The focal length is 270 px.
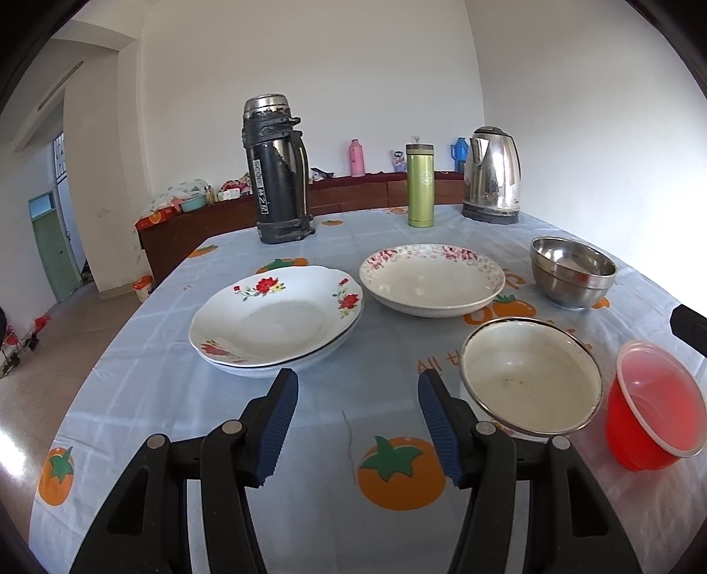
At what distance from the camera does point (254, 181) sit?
1.638 feet

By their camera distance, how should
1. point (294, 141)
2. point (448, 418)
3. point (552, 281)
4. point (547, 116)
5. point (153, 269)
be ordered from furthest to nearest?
point (153, 269) → point (547, 116) → point (294, 141) → point (552, 281) → point (448, 418)

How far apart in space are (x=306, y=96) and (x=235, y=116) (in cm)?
70.0

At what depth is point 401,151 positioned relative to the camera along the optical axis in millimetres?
2293

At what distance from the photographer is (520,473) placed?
2.37 inches

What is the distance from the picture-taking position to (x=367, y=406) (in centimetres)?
19.0

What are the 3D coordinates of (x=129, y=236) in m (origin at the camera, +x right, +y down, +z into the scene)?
(-2.654, -0.790, 2.276)

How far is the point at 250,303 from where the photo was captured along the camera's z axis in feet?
0.99

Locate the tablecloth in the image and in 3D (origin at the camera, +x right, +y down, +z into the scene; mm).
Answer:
(131,398), at (-233, 97, 198)

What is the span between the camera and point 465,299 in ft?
0.99

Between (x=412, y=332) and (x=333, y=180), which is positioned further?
(x=333, y=180)

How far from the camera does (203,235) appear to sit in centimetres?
209.5

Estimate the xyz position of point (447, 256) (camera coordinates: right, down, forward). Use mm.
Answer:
(130, -69, 371)

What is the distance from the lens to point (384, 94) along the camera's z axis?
1.99m

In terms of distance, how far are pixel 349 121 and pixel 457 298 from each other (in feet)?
8.14

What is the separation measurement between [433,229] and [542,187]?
192.3cm

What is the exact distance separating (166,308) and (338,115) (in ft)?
8.07
